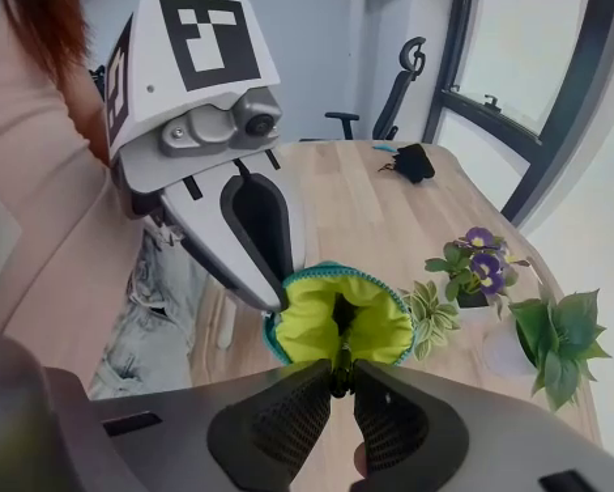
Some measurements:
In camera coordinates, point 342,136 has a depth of 185.9 cm.
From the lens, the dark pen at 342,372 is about 10.3 cm away.
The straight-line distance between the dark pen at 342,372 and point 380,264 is 27.3 cm.
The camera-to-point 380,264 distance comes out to 34.6 cm.
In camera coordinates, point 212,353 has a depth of 28.0 cm.
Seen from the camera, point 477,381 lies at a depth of 18.2 cm.
